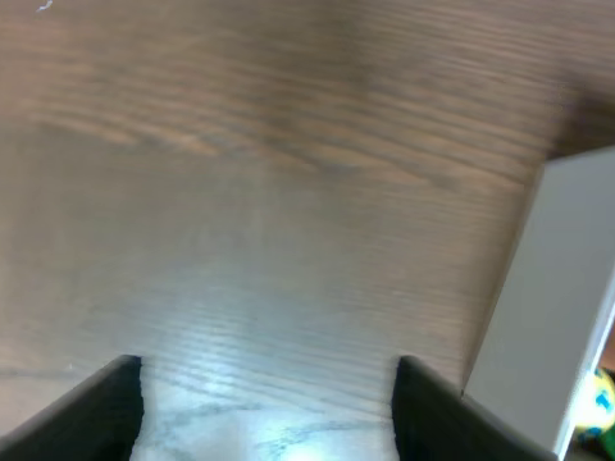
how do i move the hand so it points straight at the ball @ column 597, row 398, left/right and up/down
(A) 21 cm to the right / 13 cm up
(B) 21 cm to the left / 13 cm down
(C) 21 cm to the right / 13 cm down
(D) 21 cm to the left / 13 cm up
(C)
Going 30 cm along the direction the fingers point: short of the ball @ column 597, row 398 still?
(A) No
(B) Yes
(A)
